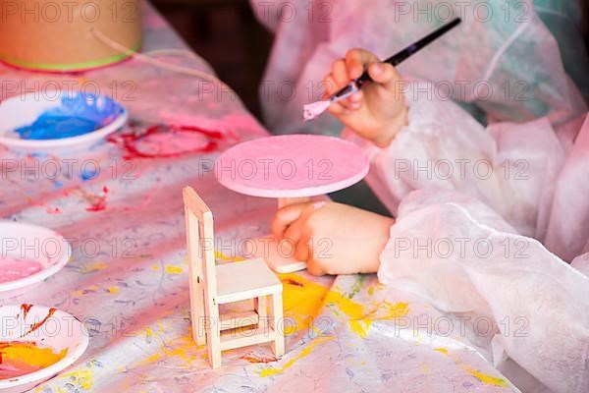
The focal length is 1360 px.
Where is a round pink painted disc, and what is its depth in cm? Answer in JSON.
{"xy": [292, 166], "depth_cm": 123.4}
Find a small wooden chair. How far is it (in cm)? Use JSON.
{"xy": [228, 291], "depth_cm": 110.9}
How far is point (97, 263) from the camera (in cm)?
127.8
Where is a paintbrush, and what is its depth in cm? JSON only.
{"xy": [366, 77], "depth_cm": 138.7}
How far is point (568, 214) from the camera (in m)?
1.34
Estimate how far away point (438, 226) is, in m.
1.23
